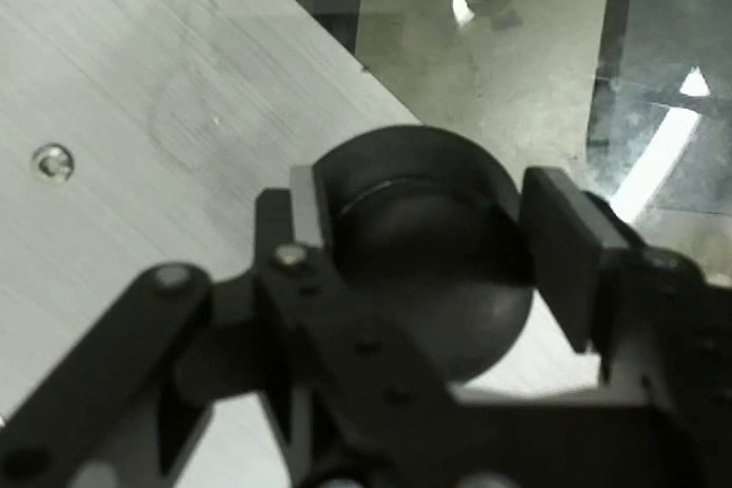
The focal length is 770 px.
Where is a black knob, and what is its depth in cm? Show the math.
Pixel: (432, 275)
Edges: (341, 144), (525, 323)
Size in pixels = √((525 - 341)² + (323 - 144)²) = 257 px
True size ≈ 5.3 cm
Distance = focal length · true size / size in pixels = 770 · 5.3 / 257 = 15.9 cm
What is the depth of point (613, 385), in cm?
11.5
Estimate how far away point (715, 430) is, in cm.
8.2
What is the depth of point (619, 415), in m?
0.095
